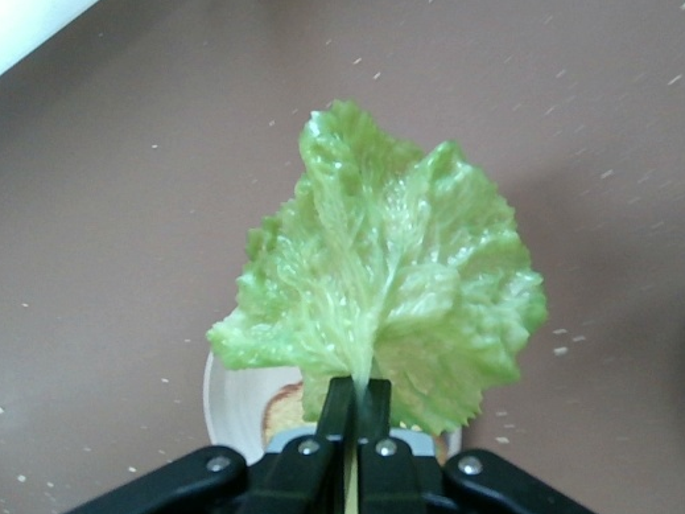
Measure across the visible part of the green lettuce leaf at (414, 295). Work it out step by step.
Physical size ≈ 9.3 cm
Opposite edges: (261, 226), (523, 345)
Apparent size = √((523 − 261)² + (345 − 226)²) = 288 px
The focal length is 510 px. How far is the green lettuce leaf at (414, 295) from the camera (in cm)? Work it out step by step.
Depth = focal length × physical size / apparent size = 510 × 9.3 / 288 = 16.5 cm
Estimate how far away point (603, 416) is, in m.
0.335
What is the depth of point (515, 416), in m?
0.353
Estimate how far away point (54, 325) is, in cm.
47.7
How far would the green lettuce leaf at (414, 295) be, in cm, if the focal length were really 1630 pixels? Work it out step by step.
Depth = focal length × physical size / apparent size = 1630 × 9.3 / 288 = 52.6 cm
